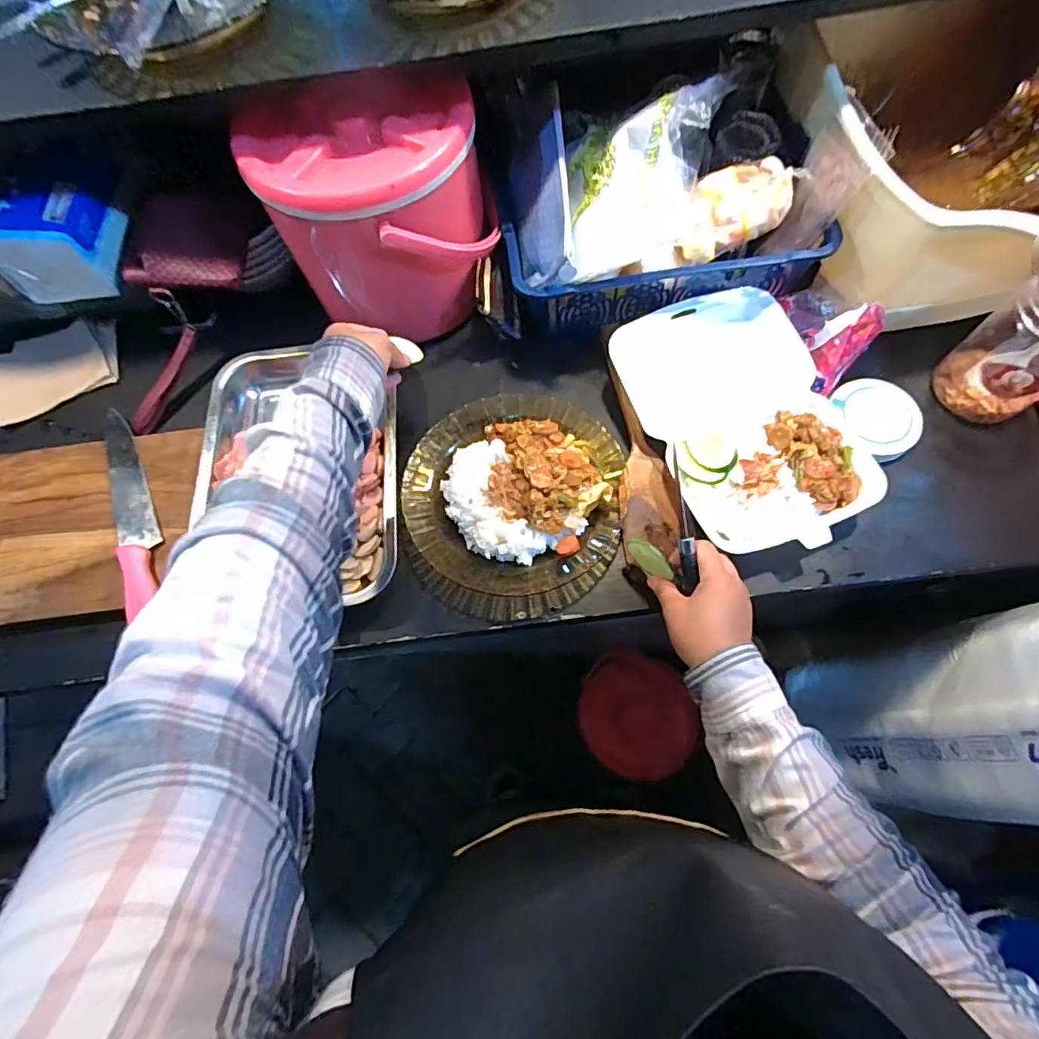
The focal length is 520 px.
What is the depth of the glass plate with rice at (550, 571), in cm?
51.4
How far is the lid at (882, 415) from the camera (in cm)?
53.2
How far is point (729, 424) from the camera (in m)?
0.504
